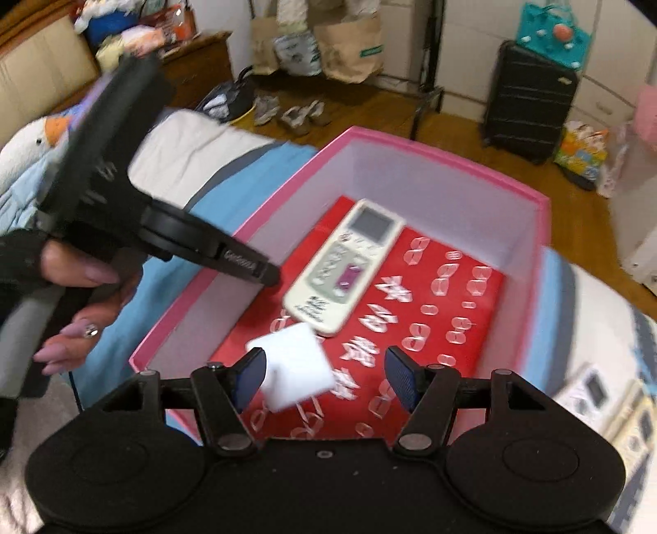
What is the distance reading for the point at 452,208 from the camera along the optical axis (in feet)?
0.990

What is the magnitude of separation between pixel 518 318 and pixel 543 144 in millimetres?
1430

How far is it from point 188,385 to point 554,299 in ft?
1.223

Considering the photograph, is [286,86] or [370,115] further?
[286,86]

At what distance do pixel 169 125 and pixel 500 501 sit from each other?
0.758 m

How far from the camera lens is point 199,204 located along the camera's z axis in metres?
0.399

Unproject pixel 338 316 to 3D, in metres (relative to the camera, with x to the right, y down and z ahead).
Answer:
(0.014, 0.024, 0.253)

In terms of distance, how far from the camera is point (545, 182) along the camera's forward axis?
108.7 cm

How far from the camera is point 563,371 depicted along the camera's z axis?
0.235 metres

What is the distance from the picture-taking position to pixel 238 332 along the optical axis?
25.0cm

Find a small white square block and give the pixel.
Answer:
(297,365)

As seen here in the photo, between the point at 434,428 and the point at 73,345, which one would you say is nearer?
the point at 434,428

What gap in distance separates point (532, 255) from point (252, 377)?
225 mm

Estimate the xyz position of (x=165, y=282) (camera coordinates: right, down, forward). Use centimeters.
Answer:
(-18.8, -0.7, 33.2)

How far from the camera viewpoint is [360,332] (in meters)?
0.253

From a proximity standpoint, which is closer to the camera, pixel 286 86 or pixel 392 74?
pixel 392 74

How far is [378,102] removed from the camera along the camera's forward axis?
1417mm

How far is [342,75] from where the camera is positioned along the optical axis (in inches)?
46.21
